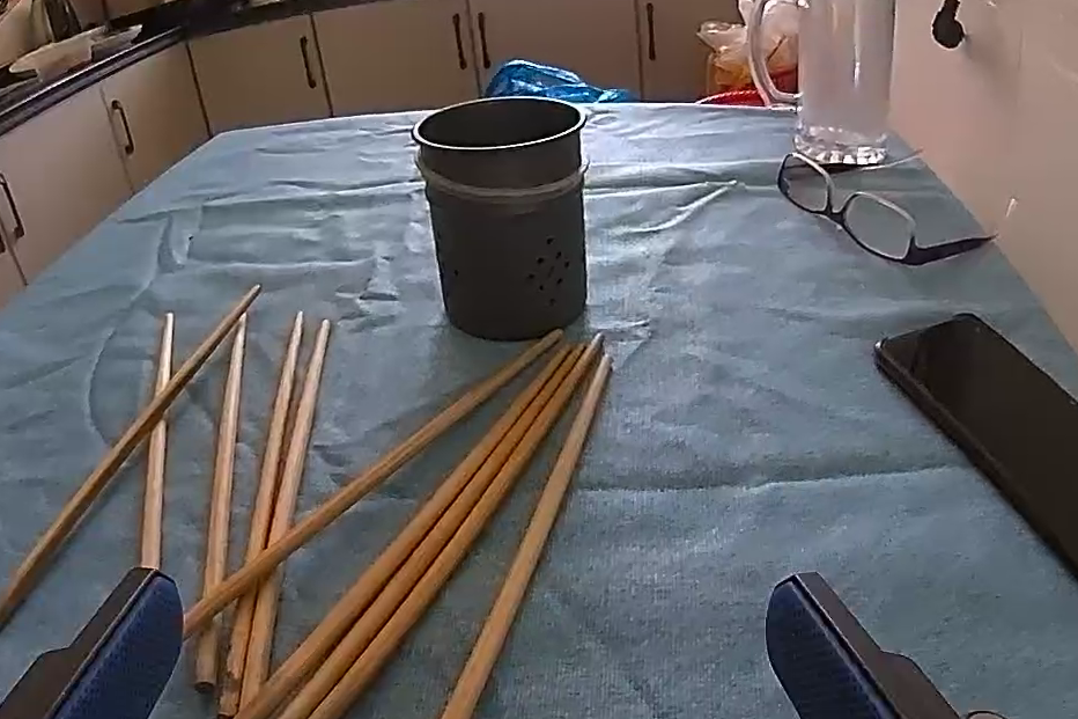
(1) Panning which way, right or left, would be a mistake if you want the black phone centred in the shot?
Solution: Left.
(2) In a left-to-right mirrored copy of this picture, which half holds the black phone: left or right?
Solution: Left.
